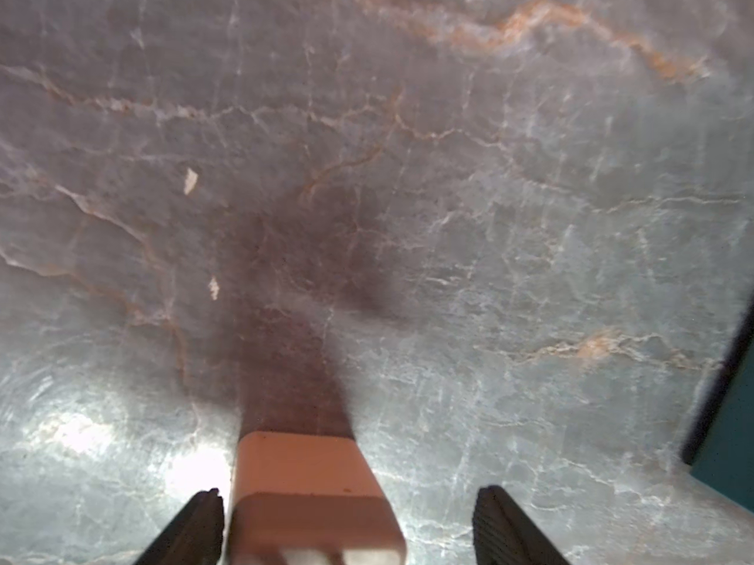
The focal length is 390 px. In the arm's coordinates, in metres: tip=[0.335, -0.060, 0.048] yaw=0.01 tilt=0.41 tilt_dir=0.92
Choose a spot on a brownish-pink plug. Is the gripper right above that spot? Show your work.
Brownish-pink plug: pixel (313, 520)
Spot straight below the gripper: (349, 505)
Gap right in the picture ≈ -0.010 m
Gap up in the picture ≈ 0.001 m
Picture right, in the arm's axes = (cos(yaw), sin(yaw)) = (cos(0.01), sin(0.01)) = (1.000, 0.010)
Picture up, in the arm's axes = (-sin(yaw), cos(yaw)) = (-0.010, 1.000)
Move = gap right × picture right + gap up × picture up = -0.010 × (1.000, 0.010) + 0.001 × (-0.010, 1.000) = (-0.010, 0.001) m
New position = tip + move = (0.335, -0.060) + (-0.010, 0.001) = (0.325, -0.059) m
Distance to move = √((-0.010)² + 0.001²) = 0.010 m
Lined up (within 0.02 m)? 0.010 < 0.02, so yes
